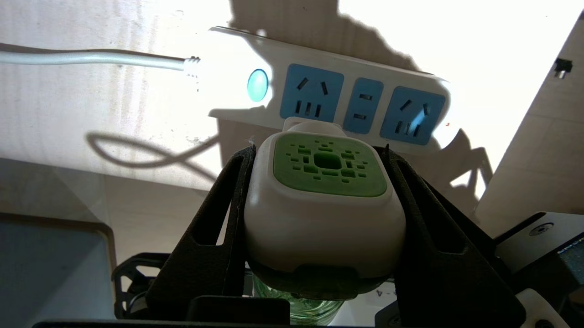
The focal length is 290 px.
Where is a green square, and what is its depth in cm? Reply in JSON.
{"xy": [325, 164], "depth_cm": 9.4}
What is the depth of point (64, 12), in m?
0.177
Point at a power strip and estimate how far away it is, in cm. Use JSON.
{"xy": [286, 80], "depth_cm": 19.5}
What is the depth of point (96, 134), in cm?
20.9
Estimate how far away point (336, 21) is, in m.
0.193
